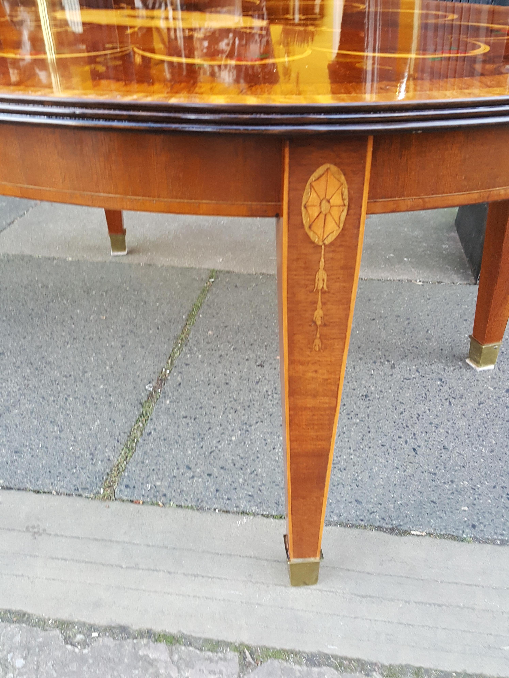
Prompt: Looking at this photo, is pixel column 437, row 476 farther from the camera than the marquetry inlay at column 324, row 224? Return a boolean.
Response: true

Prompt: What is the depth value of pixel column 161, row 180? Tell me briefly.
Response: About 3.3 ft from the camera.

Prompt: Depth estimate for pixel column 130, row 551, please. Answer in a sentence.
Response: I'd say 4.5 ft.

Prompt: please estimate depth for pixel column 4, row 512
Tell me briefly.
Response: About 4.8 ft.

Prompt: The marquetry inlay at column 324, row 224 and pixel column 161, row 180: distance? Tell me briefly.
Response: Looks like 0.7 ft.

